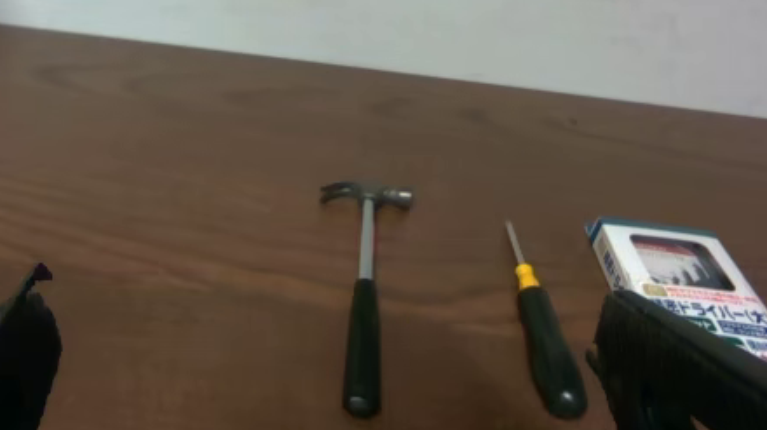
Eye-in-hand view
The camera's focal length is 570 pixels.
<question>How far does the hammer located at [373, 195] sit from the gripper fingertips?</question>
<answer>approx 32 cm</answer>
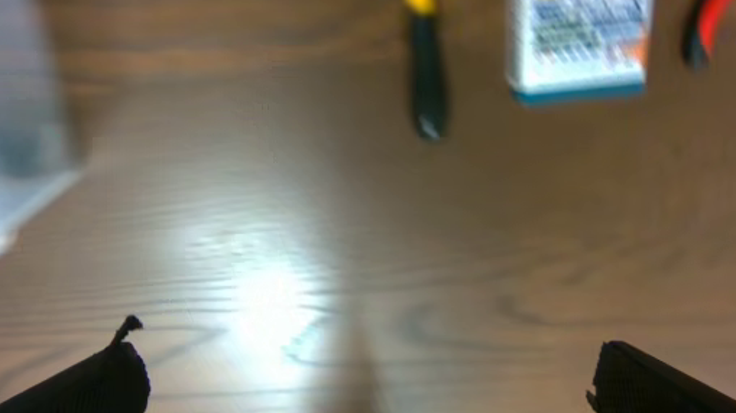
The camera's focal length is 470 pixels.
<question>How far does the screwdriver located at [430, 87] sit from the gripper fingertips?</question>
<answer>approx 22 cm</answer>
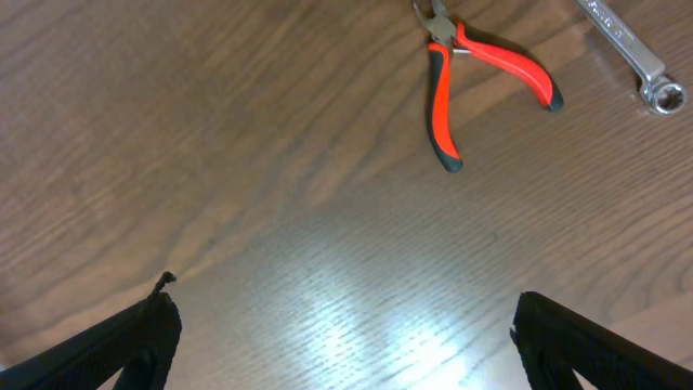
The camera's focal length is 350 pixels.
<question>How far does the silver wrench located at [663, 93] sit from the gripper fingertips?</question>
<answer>approx 25 cm</answer>
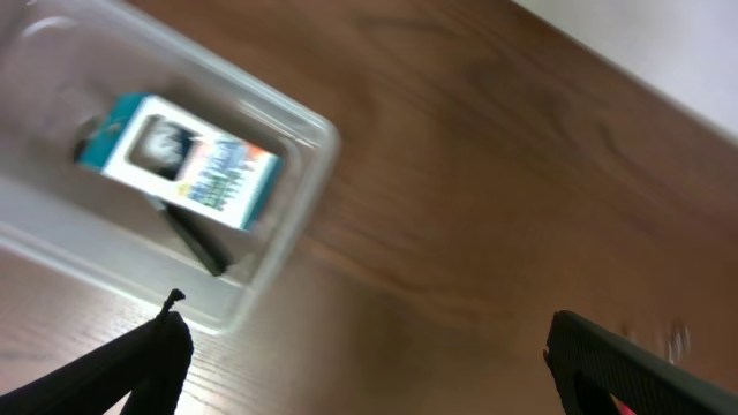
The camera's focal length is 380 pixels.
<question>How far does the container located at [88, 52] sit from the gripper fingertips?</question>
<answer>approx 40 cm</answer>
